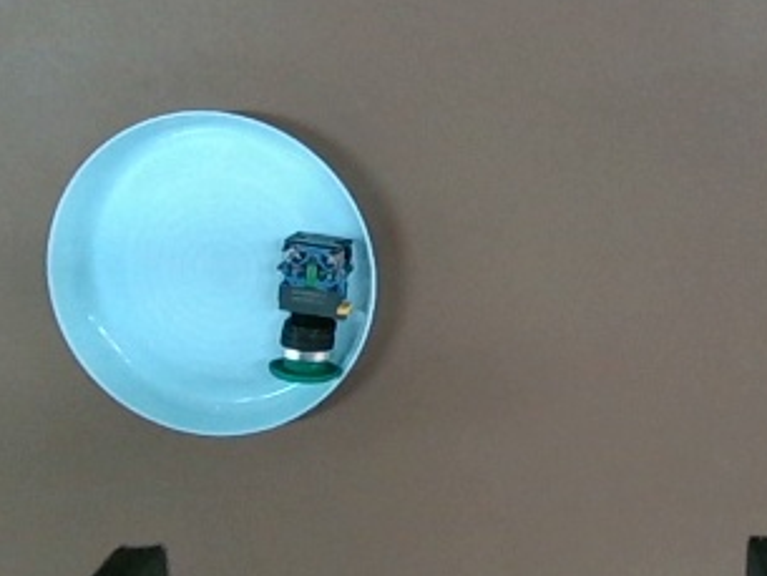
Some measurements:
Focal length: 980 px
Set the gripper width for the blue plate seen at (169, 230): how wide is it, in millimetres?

~184 millimetres

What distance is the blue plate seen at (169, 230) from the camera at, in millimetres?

~549 millimetres

